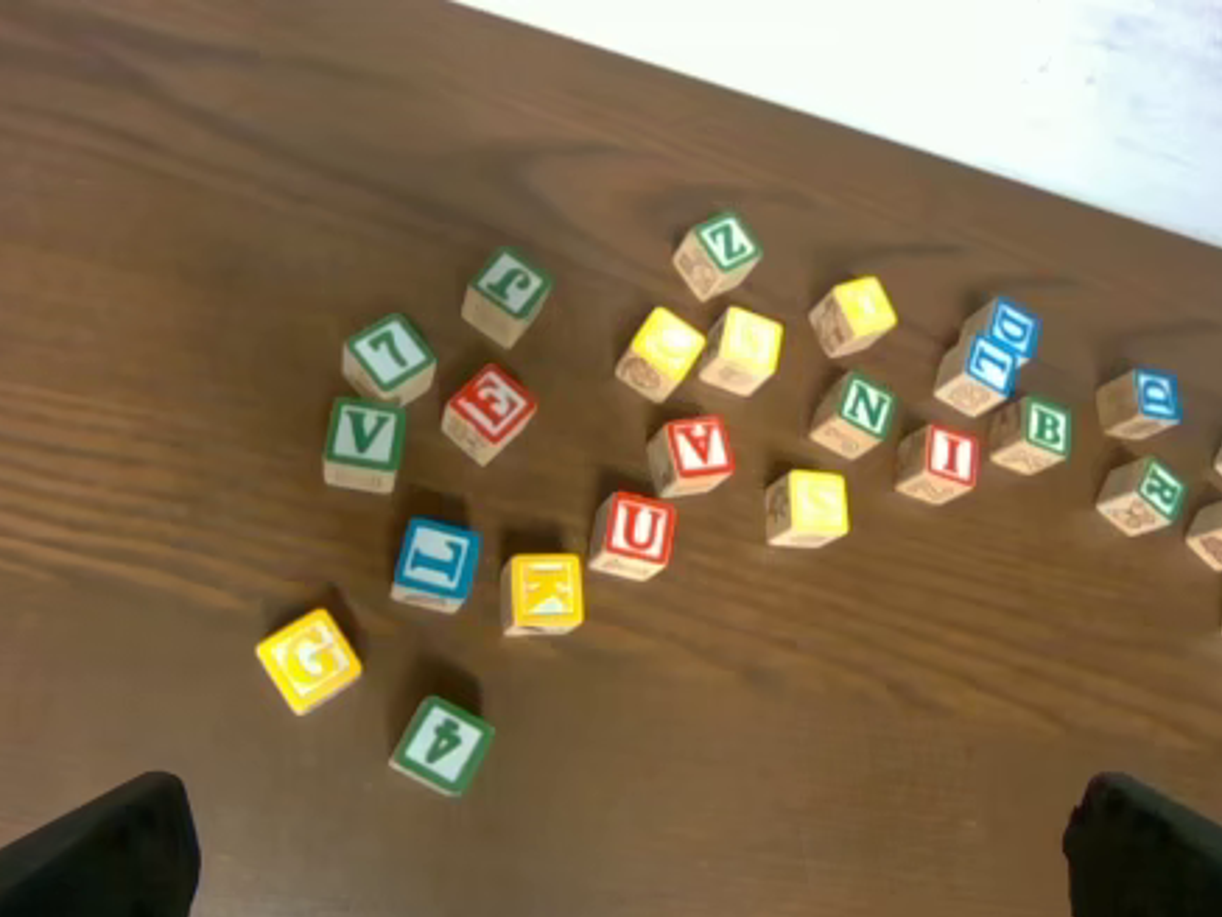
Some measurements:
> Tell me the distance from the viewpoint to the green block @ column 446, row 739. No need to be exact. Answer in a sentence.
That's 36 centimeters.
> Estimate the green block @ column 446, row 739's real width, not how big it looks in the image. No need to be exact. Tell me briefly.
Best guess: 3 centimeters.
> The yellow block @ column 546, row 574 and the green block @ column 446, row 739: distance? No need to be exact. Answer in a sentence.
They're about 8 centimeters apart.
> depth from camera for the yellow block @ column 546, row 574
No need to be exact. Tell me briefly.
Somewhere near 39 centimeters.
